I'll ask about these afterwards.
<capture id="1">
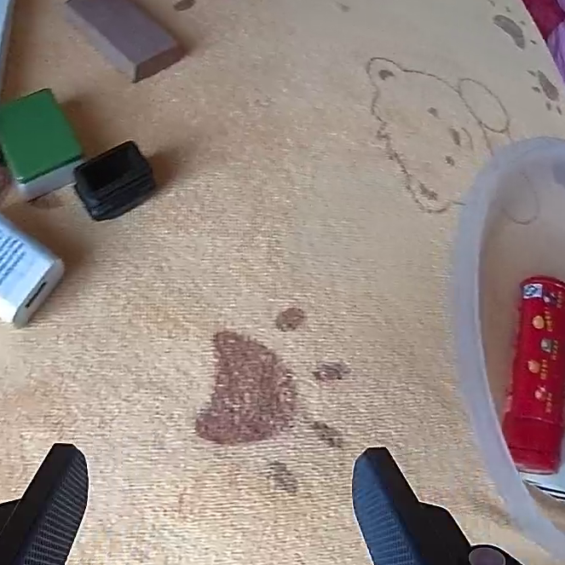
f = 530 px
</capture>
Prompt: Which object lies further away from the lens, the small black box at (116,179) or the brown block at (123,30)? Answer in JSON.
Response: {"value": "brown block"}

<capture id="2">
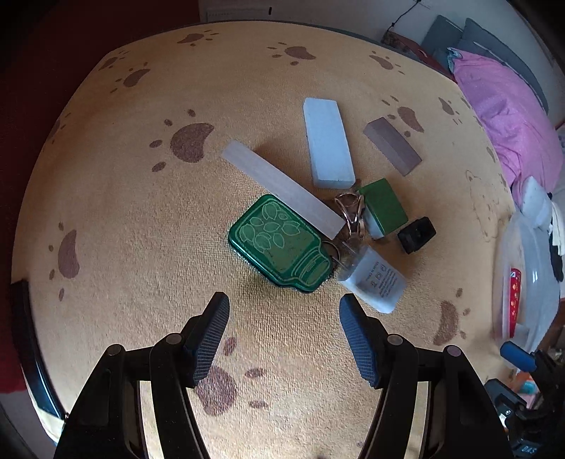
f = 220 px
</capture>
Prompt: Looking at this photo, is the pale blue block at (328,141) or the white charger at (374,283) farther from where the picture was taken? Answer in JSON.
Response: {"value": "pale blue block"}

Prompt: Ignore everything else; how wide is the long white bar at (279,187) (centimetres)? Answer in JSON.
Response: {"value_cm": 1.4}

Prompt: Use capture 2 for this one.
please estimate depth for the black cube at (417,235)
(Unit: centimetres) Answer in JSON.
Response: {"value_cm": 14.3}

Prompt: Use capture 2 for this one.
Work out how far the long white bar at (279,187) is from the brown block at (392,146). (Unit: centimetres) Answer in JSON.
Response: {"value_cm": 12.3}

